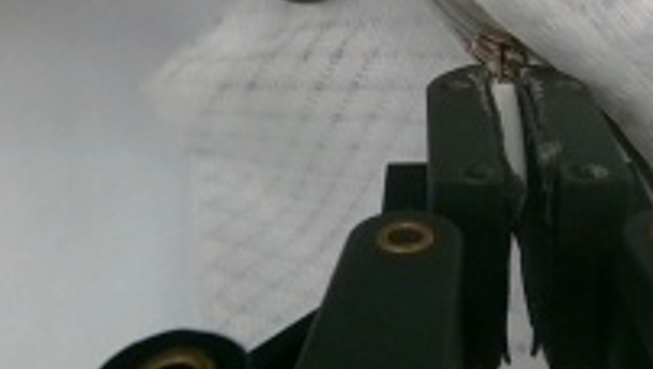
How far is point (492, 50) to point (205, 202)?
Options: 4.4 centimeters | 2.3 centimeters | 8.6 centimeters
8.6 centimeters

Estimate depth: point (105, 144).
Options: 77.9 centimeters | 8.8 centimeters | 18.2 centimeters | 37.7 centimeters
18.2 centimeters

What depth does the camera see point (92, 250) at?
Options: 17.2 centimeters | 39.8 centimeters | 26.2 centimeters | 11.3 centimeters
17.2 centimeters

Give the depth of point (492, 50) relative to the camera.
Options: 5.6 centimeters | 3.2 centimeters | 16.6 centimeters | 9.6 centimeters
9.6 centimeters

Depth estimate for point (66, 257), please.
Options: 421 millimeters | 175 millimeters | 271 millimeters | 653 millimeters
175 millimeters

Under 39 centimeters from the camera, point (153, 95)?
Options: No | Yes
Yes

